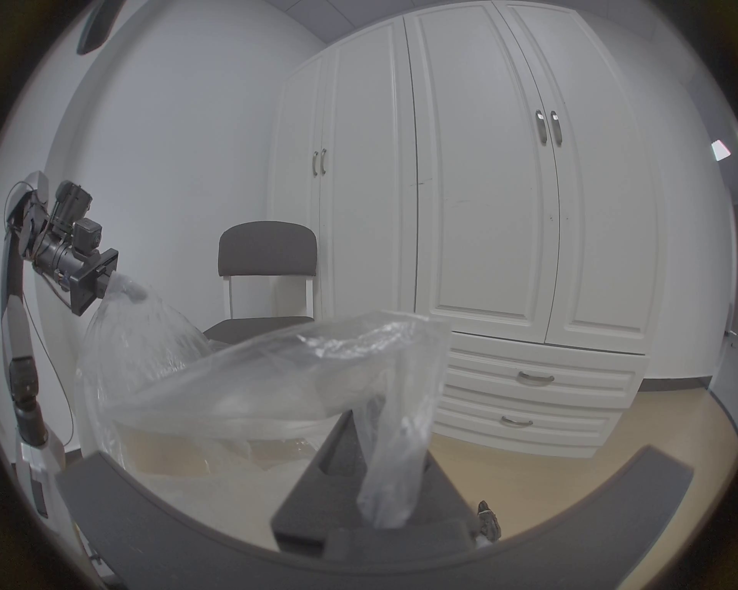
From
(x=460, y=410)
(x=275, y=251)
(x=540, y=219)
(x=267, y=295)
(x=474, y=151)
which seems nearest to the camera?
(x=540, y=219)

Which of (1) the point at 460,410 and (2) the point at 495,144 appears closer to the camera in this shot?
(2) the point at 495,144

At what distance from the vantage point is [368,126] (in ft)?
1.906

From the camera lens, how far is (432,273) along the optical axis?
577 millimetres

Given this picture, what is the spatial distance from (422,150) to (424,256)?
330mm

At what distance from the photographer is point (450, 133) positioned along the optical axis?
46.3 cm

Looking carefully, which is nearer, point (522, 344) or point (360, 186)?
point (522, 344)

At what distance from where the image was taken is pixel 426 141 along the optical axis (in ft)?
1.652

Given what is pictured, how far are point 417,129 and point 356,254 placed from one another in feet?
1.537

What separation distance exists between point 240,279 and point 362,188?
35.24 inches

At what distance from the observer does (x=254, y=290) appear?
3.623 ft

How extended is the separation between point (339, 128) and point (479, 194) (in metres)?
0.590

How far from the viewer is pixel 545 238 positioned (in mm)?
403

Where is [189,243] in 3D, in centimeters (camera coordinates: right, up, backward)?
(-86.9, 25.2, -74.4)

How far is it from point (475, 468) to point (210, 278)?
4.640 ft

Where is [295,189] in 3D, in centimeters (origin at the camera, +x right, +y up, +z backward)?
(-32.9, 47.9, -80.2)

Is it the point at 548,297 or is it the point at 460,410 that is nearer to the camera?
the point at 548,297

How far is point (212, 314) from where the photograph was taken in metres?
0.912

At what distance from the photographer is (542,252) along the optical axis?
0.413m

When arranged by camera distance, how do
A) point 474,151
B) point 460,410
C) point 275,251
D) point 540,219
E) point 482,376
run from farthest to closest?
point 275,251 → point 460,410 → point 482,376 → point 474,151 → point 540,219

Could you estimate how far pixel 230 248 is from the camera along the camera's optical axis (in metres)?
0.645

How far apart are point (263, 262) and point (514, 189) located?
83.6cm

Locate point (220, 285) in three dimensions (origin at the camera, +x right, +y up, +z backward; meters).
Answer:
(-0.785, 0.057, -0.907)
